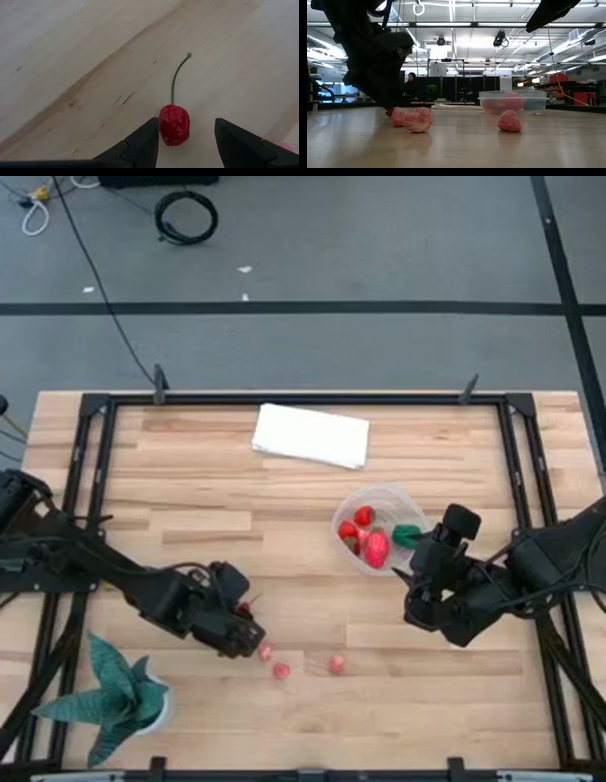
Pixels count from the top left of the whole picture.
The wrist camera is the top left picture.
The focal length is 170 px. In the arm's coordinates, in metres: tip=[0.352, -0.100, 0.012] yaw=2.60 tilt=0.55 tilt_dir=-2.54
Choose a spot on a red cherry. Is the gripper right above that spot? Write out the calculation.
Red cherry: pixel (174, 125)
Spot straight below the gripper: (186, 127)
Error right in the picture ~ -0.008 m
Error up in the picture ~ 0.001 m
Picture right, in the arm's axes = (cos(yaw), sin(yaw)) = (cos(2.60), sin(2.60)) = (-0.857, 0.516)
Picture up, in the arm's axes = (-sin(yaw), cos(yaw)) = (-0.516, -0.857)
Move = error right * picture right + error up * picture up = -0.008 * (-0.857, 0.516) + 0.001 * (-0.516, -0.857) = (0.006, -0.005) m
Target = tip + move = (0.352, -0.100) + (0.006, -0.005) = (0.358, -0.105) m
Distance to move = sqrt(0.006**2 + (-0.005)**2) = 0.008 m
Lined up (within 0.02 m)? 0.008 < 0.02, so yes
